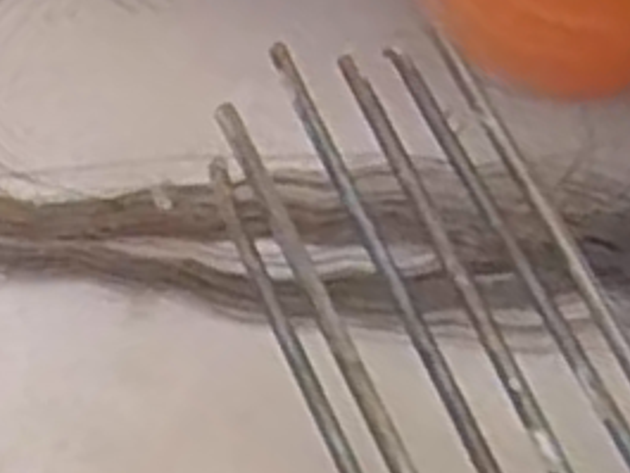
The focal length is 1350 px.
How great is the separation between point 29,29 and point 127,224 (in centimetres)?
17.9

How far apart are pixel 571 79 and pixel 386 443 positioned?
0.513m

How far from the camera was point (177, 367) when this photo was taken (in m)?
0.877

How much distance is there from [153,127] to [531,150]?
27.8 centimetres

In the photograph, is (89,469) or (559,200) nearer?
(89,469)

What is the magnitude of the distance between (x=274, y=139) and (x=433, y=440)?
24.7 centimetres

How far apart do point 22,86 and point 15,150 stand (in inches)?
2.15

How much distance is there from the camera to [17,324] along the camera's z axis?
0.869 meters

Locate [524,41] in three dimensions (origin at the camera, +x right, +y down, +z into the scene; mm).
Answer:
(151, -142, 1013)

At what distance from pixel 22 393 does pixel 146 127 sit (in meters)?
0.215

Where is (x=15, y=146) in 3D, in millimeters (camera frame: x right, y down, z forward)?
(-209, -63, 930)

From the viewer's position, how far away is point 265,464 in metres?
0.858

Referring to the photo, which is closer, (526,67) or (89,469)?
(89,469)

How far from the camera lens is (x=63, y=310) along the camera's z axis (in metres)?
0.879

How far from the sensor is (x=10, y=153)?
92.8 centimetres

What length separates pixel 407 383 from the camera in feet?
2.880

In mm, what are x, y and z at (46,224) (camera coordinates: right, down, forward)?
(-181, -8, 902)

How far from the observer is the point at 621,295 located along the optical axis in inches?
37.64

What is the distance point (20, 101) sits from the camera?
950mm

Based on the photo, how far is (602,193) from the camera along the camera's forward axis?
1.002m
